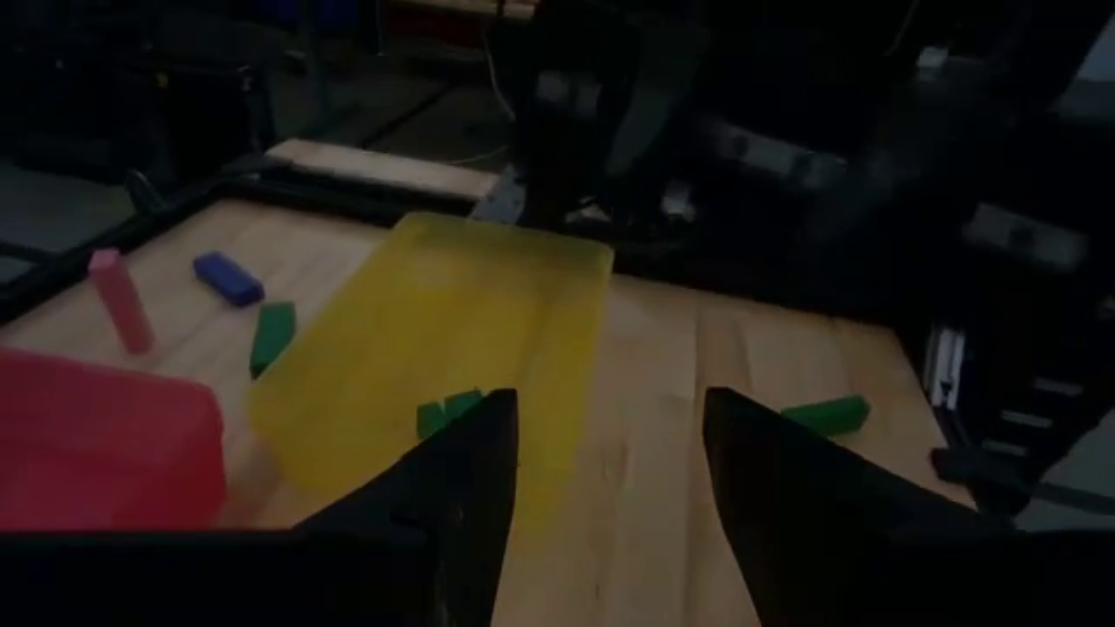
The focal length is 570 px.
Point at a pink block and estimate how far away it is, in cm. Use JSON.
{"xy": [110, 276], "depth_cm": 38.1}
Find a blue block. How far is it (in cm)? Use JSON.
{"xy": [222, 276], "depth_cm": 48.5}
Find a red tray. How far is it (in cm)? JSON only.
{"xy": [110, 432], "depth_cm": 32.5}
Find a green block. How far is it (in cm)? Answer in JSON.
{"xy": [276, 324], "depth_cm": 44.0}
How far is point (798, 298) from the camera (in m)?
0.56
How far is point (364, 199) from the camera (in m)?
0.62
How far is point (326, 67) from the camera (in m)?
3.40
